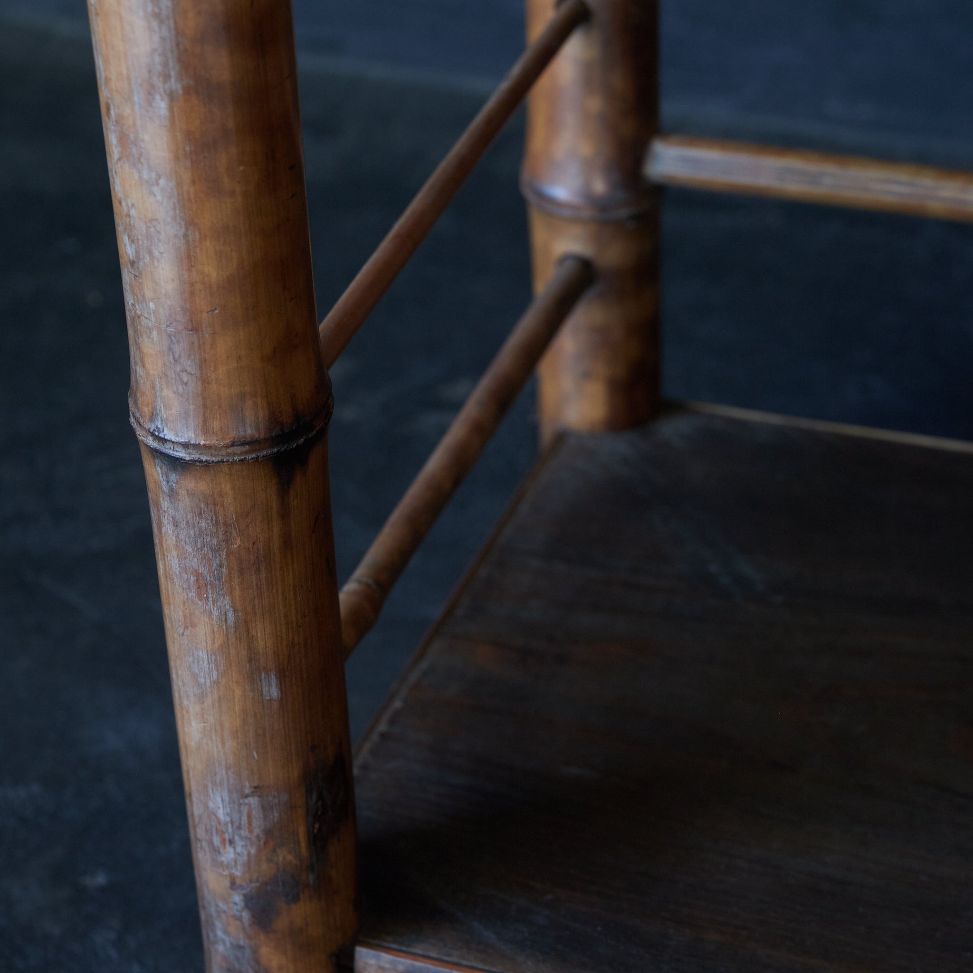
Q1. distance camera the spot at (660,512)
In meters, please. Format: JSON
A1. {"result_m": 0.601}

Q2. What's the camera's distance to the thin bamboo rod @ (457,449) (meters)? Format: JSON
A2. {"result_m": 0.536}

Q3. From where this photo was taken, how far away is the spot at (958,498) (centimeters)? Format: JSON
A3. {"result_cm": 60.1}

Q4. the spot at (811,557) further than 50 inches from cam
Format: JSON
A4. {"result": false}

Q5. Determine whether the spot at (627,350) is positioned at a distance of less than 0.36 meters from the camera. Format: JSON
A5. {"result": false}

